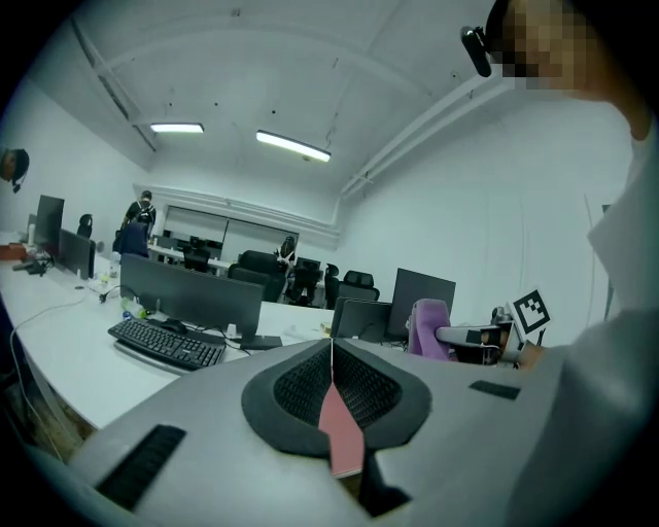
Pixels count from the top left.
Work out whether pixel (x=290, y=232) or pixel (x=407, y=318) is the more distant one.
Pixel (x=290, y=232) is deeper.
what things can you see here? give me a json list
["monitors", "keyboard", "desks", "office chairs", "people", "ceiling lights", "black and white square marker", "purple object"]
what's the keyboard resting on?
the keyboard is on the white desk.
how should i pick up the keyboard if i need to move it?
lift both ends, mind any cables
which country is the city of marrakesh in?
marrakesh is in morocco.
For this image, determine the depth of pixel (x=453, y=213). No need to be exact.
Roughly 4 feet.
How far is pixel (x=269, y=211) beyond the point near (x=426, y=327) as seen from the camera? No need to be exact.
Around 9 feet deeper.
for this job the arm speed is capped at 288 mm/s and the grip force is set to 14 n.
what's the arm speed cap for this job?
the arm speed is capped at 288 mm/s.
